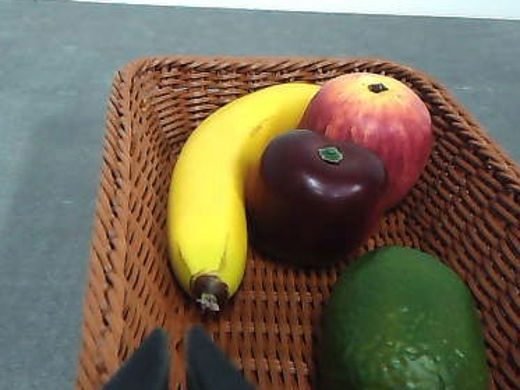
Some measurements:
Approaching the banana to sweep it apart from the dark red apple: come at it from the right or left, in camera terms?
right
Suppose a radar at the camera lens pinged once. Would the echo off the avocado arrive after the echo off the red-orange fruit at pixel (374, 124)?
no
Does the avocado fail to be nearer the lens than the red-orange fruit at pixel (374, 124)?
no
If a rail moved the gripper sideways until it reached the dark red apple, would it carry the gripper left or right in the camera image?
right
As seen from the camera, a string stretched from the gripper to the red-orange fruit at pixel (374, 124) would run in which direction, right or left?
right
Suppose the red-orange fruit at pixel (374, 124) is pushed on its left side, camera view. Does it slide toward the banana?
no
